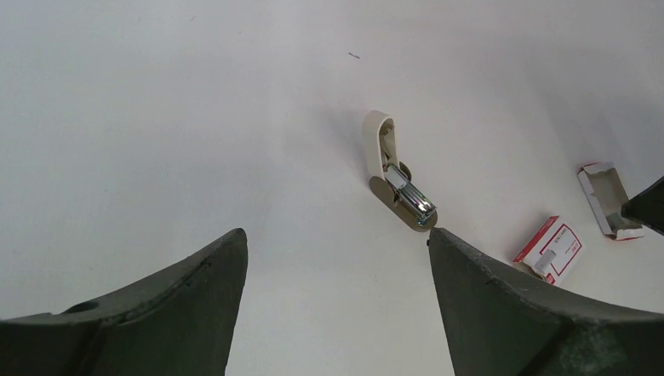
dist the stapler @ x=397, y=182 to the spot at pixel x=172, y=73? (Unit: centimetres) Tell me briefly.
The straight-line distance between the stapler @ x=397, y=182 and the spot at pixel x=172, y=73 is 21.9cm.
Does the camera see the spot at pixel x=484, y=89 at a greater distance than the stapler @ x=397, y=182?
yes
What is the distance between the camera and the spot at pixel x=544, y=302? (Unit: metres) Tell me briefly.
Along the camera's viewing axis, the spot at pixel x=544, y=302 is 0.073m out.
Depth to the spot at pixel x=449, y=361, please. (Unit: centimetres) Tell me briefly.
The z-distance from the camera to the spot at pixel x=449, y=361 is 26.9cm.
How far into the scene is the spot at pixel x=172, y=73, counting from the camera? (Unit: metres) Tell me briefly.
The distance between the lens and the spot at pixel x=172, y=73 is 0.330m.
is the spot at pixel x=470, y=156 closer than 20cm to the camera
no
